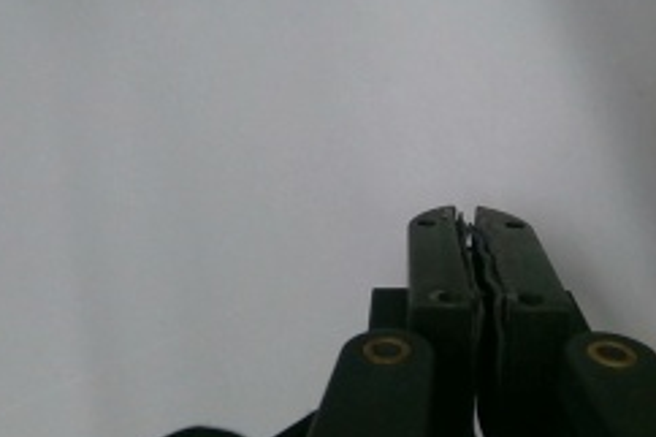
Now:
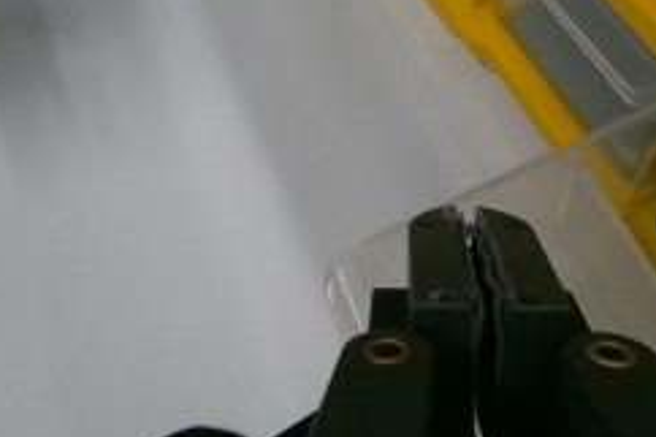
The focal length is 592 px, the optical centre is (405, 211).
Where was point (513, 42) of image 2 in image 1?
out of view
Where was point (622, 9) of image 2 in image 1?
out of view
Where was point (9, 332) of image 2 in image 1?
out of view
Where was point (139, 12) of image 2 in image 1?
out of view
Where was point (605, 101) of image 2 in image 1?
out of view
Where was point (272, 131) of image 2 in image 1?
out of view
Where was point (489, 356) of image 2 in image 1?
on the gripper
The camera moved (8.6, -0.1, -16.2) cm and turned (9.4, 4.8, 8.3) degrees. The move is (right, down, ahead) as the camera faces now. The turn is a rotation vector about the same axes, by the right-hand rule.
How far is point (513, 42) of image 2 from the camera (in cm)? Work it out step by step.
Match in image 1: out of view, so can't triangulate
Depth ≈ 27.2 cm
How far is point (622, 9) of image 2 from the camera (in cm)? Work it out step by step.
Match in image 1: out of view, so can't triangulate
Depth ≈ 16.8 cm
